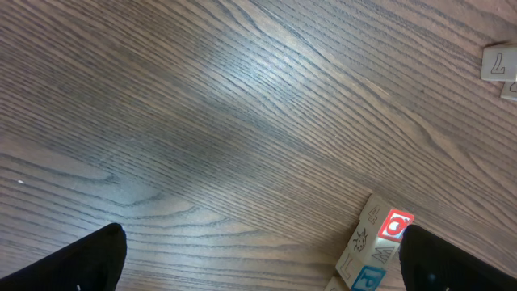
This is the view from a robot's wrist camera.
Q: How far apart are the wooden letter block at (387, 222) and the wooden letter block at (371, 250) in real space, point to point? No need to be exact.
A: Approximately 30 millimetres
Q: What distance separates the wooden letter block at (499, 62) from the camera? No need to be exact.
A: Approximately 229 millimetres
